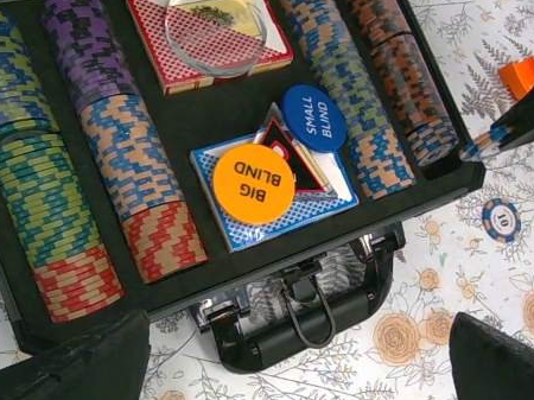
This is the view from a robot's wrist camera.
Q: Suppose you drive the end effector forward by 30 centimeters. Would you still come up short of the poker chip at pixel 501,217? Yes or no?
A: no
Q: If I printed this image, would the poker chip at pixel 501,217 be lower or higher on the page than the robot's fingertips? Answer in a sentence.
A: The poker chip at pixel 501,217 is higher in the image.
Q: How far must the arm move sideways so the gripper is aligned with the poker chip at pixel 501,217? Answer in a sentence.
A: The side offset from the fingertips to the poker chip at pixel 501,217 works out to 17.8 centimeters to the right.
